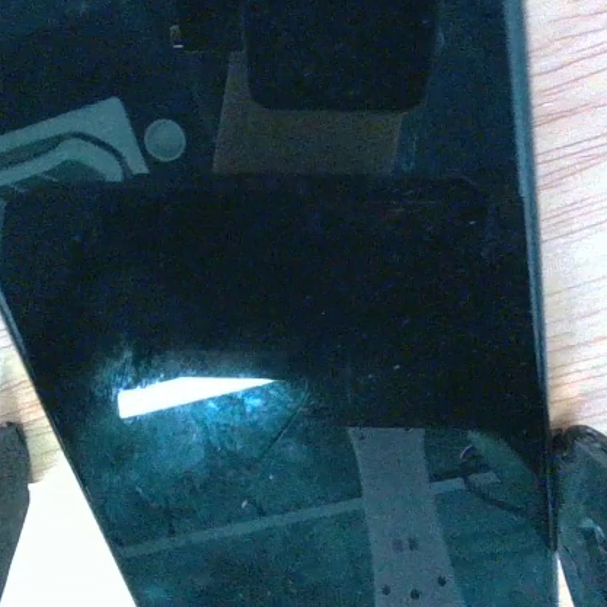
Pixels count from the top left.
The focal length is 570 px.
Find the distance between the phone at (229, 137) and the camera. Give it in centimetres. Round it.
Around 7 cm

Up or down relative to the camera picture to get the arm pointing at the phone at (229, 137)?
Up

